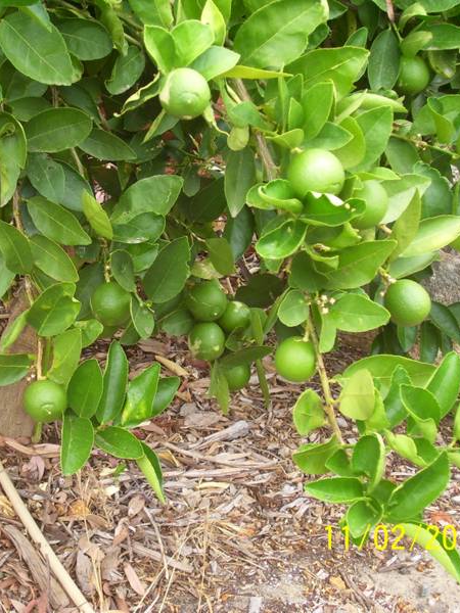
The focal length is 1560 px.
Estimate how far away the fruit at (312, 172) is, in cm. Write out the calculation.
Edge pixels: (286, 174), (345, 174)
True size ≈ 5.6 cm
Apparent size = 345 − 286 = 59 px
Depth = focal length × true size / apparent size = 1560 × 5.6 / 59 = 148.1 cm
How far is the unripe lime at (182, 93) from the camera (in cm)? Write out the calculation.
Edge pixels: (159, 94), (211, 94)
True size ≈ 5.4 cm
Apparent size = 211 − 159 = 52 px
Depth = focal length × true size / apparent size = 1560 × 5.4 / 52 = 162.0 cm
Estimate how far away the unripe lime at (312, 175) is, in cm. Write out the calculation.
Edge pixels: (286, 173), (345, 173)
True size ≈ 5.6 cm
Apparent size = 345 − 286 = 59 px
Depth = focal length × true size / apparent size = 1560 × 5.6 / 59 = 148.1 cm
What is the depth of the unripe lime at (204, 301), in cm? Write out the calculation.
Edge pixels: (207, 280), (207, 322)
True size ≈ 4.6 cm
Apparent size = 322 − 280 = 42 px
Depth = focal length × true size / apparent size = 1560 × 4.6 / 42 = 170.9 cm
